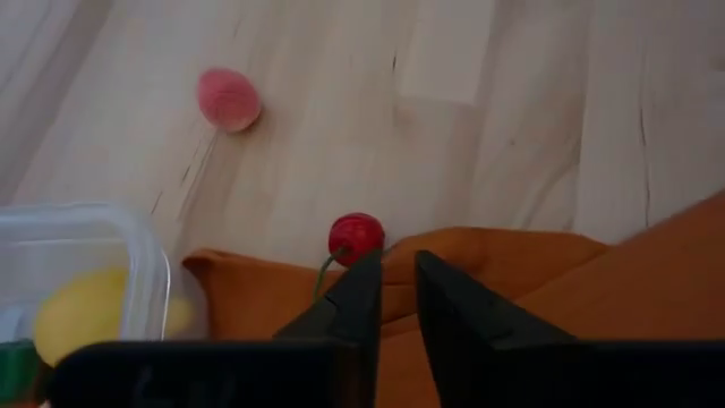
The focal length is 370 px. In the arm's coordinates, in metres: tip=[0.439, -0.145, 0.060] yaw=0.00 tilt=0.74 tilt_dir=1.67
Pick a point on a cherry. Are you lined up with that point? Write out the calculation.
Cherry: pixel (356, 236)
Where the gripper would land if it went straight down: (399, 293)
Offset right in the picture: about -0.017 m
Offset up in the picture: about 0.023 m
Picture right, in the arm's axes = (cos(yaw), sin(yaw)) = (cos(0.00), sin(0.00)) = (1.000, 0.000)
Picture up, in the arm's axes = (-sin(yaw), cos(yaw)) = (0.000, 1.000)
Move = offset right * picture right + offset up * picture up = -0.017 * (1.000, 0.000) + 0.023 * (0.000, 1.000) = (-0.017, 0.023) m
Target = tip + move = (0.439, -0.145) + (-0.017, 0.023) = (0.422, -0.122) m
Distance to move = sqrt((-0.017)^2 + 0.023^2) = 0.029 m
Lined up (within 0.02 m)? 0.029 >= 0.02, so no
